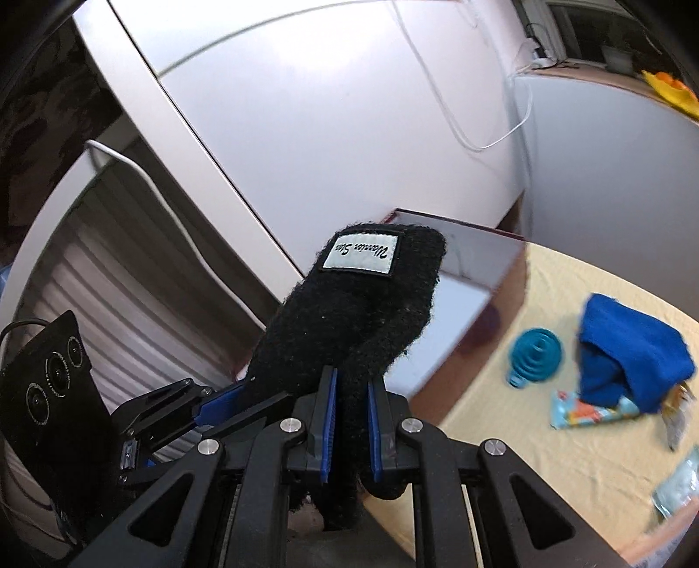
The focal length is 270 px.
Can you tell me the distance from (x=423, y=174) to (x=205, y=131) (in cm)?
29.4

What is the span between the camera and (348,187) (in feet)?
0.969

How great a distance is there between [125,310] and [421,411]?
1.269 feet

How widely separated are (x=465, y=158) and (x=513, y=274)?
0.290m

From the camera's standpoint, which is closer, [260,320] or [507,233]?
[507,233]

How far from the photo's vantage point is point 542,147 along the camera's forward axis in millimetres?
442

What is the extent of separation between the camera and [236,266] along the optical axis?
0.262m

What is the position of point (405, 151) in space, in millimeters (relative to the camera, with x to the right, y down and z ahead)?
(73, -201, 317)

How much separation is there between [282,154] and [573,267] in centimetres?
38.3

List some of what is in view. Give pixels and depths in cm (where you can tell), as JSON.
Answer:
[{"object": "light blue snack packet", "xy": [590, 413]}, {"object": "teal collapsible funnel", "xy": [535, 356], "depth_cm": 22.7}, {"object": "blue towel", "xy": [629, 354]}, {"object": "yellow striped tablecloth", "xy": [524, 437], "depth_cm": 19.3}]

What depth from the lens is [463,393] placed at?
0.813 feet

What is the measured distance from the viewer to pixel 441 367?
0.184m

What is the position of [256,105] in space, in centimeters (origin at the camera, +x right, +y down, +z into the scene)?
(-9.1, -18.9, 19.6)

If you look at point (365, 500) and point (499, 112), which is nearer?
point (365, 500)

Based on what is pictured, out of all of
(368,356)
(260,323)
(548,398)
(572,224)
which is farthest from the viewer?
(572,224)

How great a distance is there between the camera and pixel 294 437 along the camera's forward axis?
0.216ft

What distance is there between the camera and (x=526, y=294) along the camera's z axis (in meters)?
0.270

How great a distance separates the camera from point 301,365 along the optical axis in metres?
0.113
